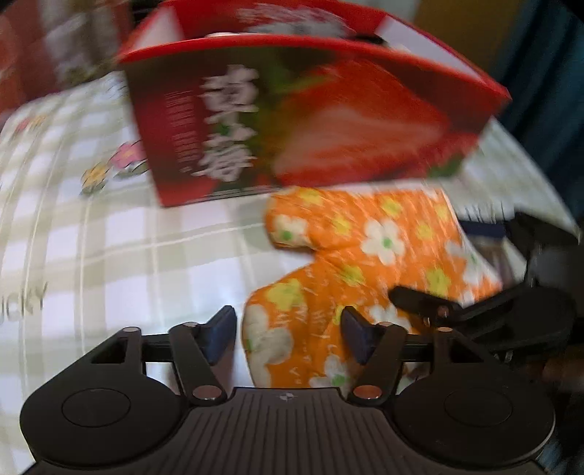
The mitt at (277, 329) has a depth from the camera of 14 centimetres.
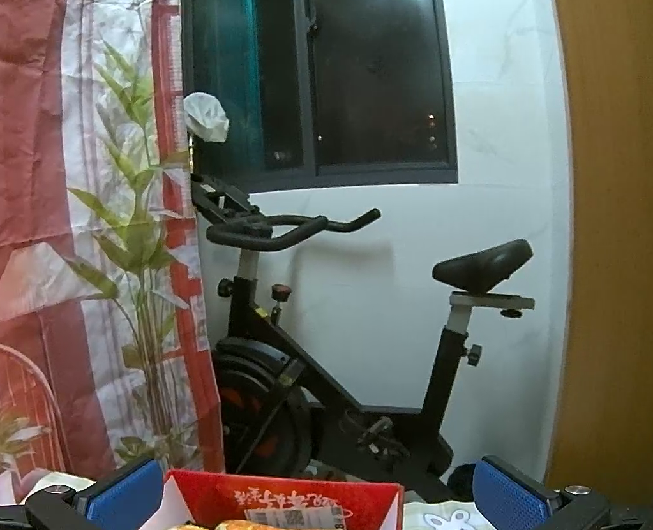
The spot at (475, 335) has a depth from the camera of 137 centimetres.
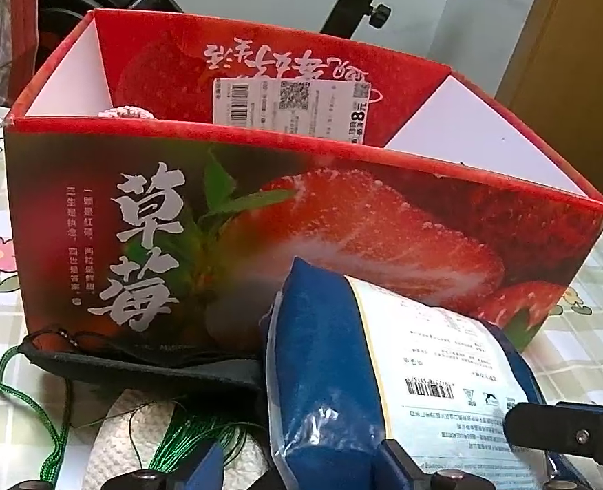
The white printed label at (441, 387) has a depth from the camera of 19 centimetres.
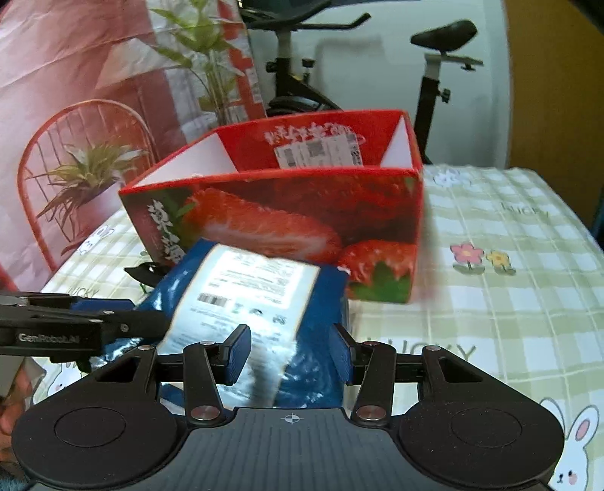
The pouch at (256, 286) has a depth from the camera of 20 centimetres.
